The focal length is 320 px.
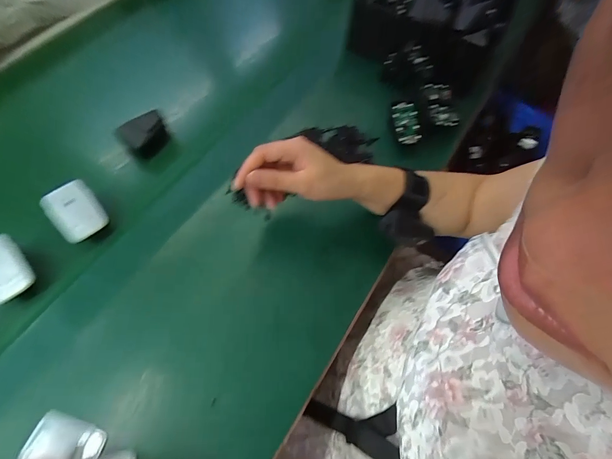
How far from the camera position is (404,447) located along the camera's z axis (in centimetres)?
21.7

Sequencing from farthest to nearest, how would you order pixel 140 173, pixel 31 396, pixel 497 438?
pixel 140 173, pixel 31 396, pixel 497 438

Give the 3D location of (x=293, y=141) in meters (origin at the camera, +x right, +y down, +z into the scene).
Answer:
(-0.013, -0.090, 0.327)

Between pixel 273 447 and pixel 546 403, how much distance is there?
32.6 centimetres

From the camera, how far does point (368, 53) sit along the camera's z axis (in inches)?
20.13

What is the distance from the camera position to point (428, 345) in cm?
25.6

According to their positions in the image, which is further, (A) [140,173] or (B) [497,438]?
(A) [140,173]

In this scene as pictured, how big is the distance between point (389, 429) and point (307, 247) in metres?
0.222

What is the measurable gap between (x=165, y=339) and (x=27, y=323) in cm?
14.3

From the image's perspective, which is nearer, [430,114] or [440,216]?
[440,216]

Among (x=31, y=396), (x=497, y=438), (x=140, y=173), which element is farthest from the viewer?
(x=140, y=173)

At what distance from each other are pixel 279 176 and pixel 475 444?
0.256 metres

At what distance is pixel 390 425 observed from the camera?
327 mm

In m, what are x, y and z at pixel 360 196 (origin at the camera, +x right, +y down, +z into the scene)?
(0.062, -0.037, 0.361)

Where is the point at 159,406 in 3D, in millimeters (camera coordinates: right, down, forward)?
(-176, 213, 386)

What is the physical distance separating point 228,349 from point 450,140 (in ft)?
1.450

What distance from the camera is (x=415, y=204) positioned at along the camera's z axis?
38.0 centimetres

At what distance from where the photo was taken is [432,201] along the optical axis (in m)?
0.388

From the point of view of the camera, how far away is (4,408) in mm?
326

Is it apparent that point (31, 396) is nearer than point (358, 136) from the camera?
Yes

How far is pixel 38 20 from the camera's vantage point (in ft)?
1.723

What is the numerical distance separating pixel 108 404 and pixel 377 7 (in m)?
0.651

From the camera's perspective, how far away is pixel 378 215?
0.400 m
